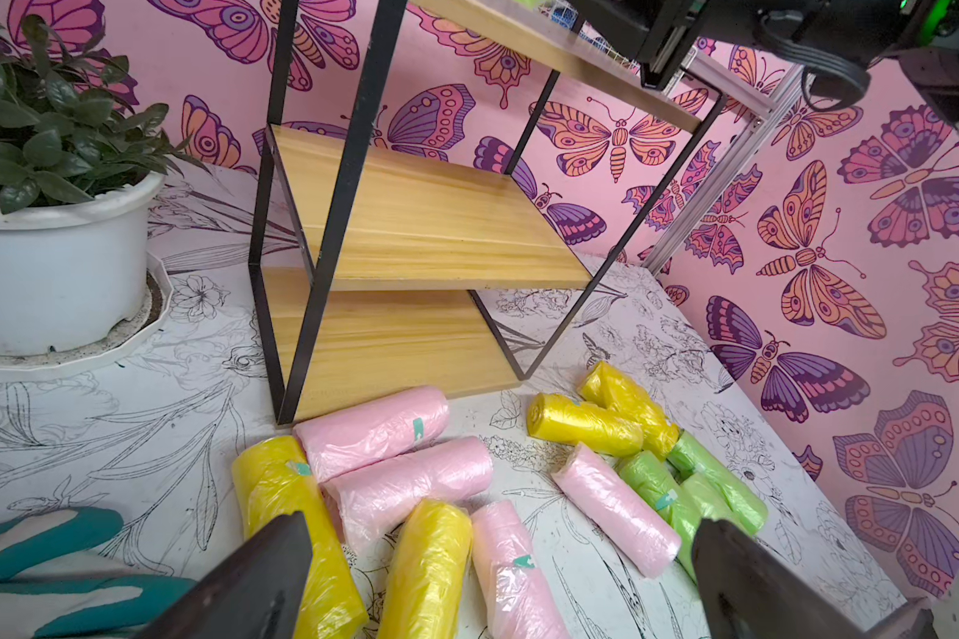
> If the labelled yellow roll at [569, 423] switched sides relative to the gripper, would it end up on the camera's right?
no
> Shifting the gripper to the camera's right: is that moving closer to the pink roll at [586, 478]?
yes
